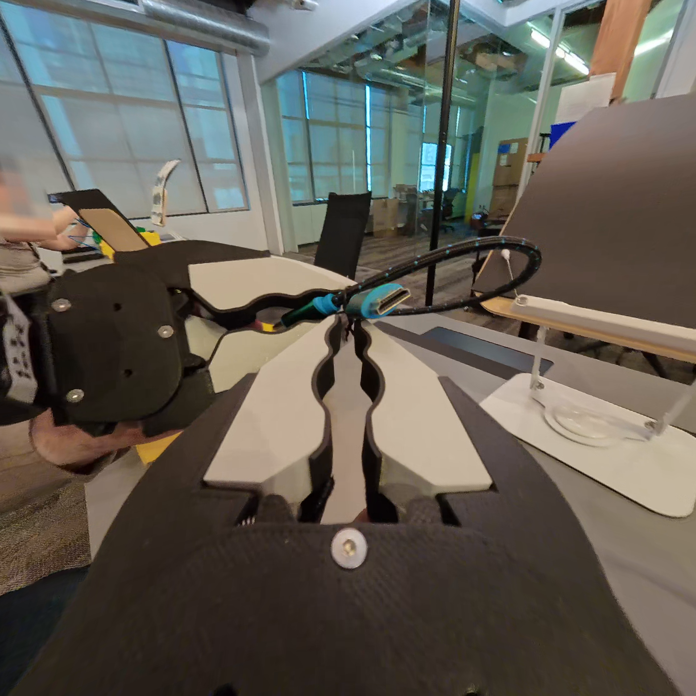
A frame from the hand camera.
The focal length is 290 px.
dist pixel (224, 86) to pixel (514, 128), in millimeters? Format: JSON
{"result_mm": 4456}
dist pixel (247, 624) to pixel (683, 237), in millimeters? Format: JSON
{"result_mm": 474}
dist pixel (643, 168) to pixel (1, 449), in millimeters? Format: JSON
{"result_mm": 651}
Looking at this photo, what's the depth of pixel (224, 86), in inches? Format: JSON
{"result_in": 166.0}
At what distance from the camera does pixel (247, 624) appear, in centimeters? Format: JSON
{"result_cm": 4.1}
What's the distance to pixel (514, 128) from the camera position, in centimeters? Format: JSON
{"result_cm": 464.5}
